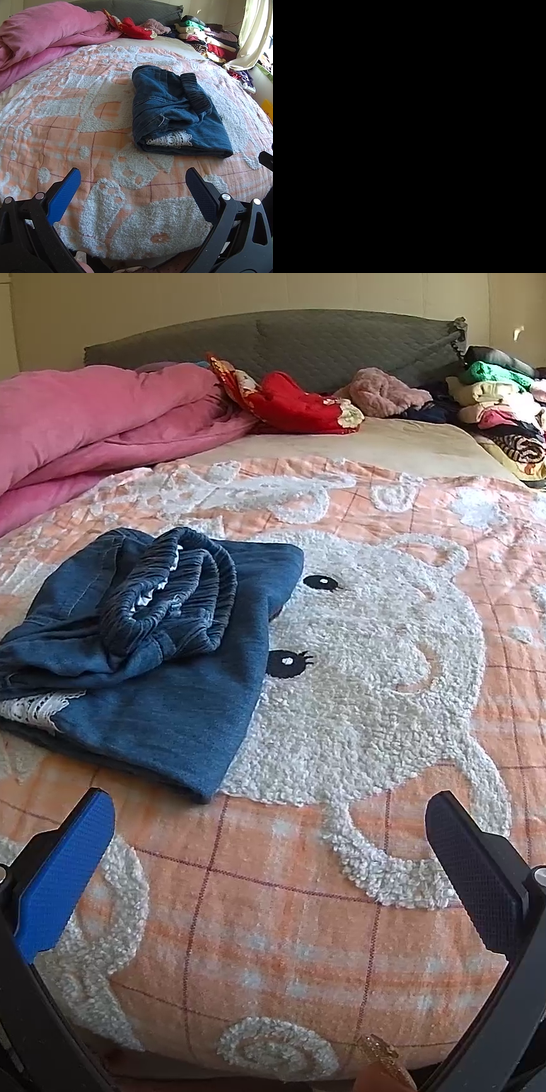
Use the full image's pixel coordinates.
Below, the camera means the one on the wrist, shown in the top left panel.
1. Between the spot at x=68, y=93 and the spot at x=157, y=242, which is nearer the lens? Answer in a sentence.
Pretty sure it's the spot at x=157, y=242.
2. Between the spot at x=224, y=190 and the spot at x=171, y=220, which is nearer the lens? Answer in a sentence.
Pretty sure it's the spot at x=171, y=220.
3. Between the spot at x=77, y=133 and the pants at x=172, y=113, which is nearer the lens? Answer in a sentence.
Pretty sure it's the pants at x=172, y=113.
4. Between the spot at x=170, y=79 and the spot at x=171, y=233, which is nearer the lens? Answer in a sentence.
Pretty sure it's the spot at x=171, y=233.
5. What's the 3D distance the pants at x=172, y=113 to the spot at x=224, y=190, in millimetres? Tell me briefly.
Roughly 154 millimeters.
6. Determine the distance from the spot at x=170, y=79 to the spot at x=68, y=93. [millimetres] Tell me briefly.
roughly 218 millimeters
